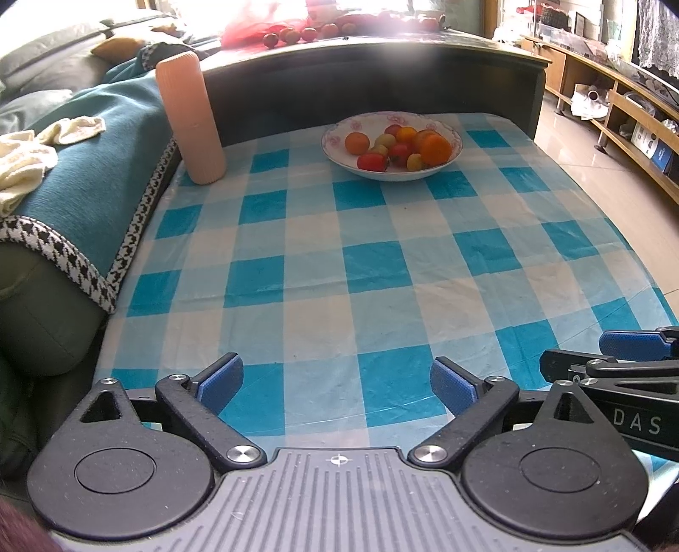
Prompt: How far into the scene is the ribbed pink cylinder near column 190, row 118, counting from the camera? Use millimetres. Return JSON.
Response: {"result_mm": 324}

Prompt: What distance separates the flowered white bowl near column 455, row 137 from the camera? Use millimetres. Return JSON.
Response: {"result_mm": 366}

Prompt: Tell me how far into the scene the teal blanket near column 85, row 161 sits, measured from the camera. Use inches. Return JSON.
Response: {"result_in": 9.2}

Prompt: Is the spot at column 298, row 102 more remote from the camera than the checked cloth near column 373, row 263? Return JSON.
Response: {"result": true}

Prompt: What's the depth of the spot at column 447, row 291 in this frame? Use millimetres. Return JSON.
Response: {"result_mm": 258}

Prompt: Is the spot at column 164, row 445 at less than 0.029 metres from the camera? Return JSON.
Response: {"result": false}

